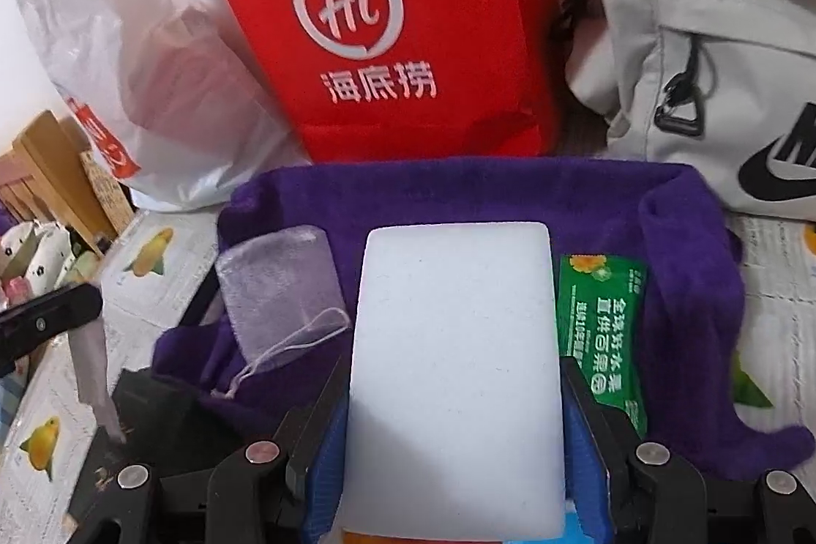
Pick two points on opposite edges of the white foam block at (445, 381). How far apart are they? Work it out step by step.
True size ≈ 4.9 cm
Endpoints: (350, 381), (559, 381)
Apparent size = 559 - 350 = 209 px
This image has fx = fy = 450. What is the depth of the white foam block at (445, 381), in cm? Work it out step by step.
Depth = focal length * true size / apparent size = 450 * 4.9 / 209 = 10.6 cm
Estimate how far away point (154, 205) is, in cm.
42.8
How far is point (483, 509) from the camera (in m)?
0.087
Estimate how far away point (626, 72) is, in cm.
26.2
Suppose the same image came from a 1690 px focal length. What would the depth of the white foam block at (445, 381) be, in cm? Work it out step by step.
Depth = focal length * true size / apparent size = 1690 * 4.9 / 209 = 39.6 cm
